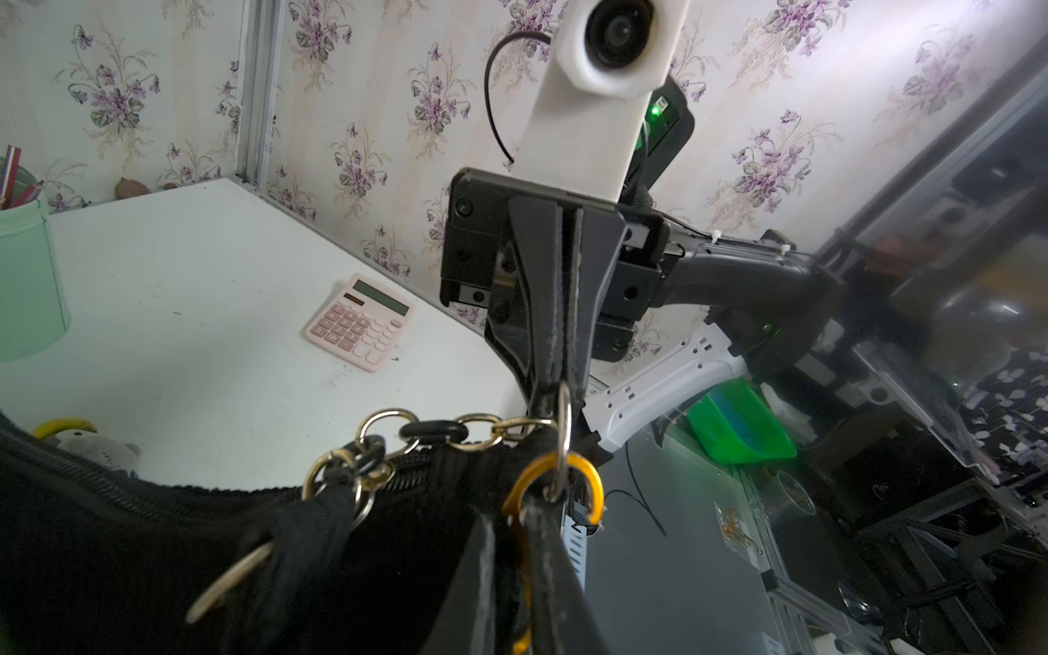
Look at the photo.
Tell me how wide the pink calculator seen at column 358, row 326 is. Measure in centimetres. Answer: around 12.2 cm
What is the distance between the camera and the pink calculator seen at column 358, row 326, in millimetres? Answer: around 584 mm
